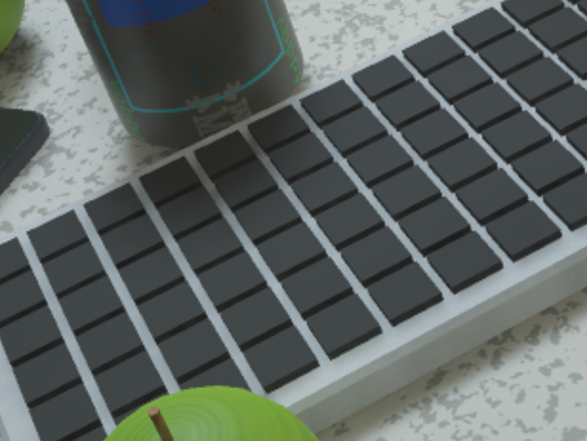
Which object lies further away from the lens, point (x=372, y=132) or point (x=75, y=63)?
point (x=75, y=63)

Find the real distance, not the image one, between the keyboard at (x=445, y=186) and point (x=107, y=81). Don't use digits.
five inches

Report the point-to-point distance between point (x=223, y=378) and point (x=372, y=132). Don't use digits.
four inches

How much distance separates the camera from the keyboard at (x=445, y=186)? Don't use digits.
eighteen inches

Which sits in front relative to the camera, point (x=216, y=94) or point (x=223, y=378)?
point (x=223, y=378)

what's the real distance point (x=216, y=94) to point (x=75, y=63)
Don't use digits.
four inches

